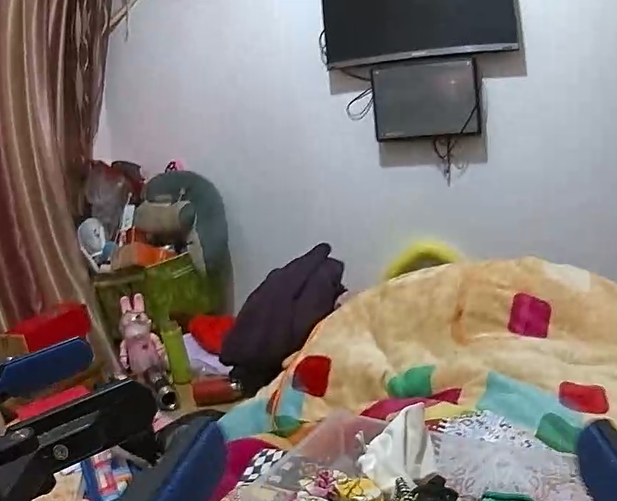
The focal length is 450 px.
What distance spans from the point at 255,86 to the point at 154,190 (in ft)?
2.279

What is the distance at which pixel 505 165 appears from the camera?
1553 millimetres

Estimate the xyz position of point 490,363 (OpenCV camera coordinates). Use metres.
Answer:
(0.313, 0.194, 0.717)

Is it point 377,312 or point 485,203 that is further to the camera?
point 485,203

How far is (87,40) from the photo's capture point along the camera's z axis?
2057 millimetres

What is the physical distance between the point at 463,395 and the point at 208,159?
175.0 cm

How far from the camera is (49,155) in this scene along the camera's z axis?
1.867m

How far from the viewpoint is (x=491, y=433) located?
453 millimetres

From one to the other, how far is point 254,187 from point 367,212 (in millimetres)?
542

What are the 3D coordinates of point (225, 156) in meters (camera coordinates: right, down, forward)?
(-0.396, -0.438, 2.053)

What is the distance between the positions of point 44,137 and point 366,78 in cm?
149.9

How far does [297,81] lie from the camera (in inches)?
72.08

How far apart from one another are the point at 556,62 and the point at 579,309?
1.066 m

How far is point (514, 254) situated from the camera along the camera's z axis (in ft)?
5.285

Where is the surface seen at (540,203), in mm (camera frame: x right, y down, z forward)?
(859, -194, 1524)

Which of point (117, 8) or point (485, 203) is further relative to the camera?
point (117, 8)

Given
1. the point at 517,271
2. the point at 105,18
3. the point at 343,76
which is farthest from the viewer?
the point at 105,18

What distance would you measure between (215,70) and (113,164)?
67.6cm

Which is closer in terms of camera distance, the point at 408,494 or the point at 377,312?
the point at 408,494

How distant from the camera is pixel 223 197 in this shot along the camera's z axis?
2.103m

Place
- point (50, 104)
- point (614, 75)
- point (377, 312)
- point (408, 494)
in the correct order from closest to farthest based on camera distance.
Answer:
1. point (408, 494)
2. point (377, 312)
3. point (614, 75)
4. point (50, 104)

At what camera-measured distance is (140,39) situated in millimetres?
2150

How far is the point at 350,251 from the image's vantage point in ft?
6.231
